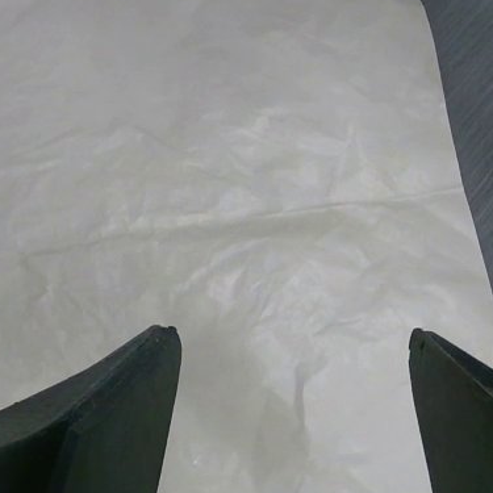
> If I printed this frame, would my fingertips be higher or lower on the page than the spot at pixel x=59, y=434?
higher
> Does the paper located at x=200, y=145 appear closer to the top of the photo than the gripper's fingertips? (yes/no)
yes
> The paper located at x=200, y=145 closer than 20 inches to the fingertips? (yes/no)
yes
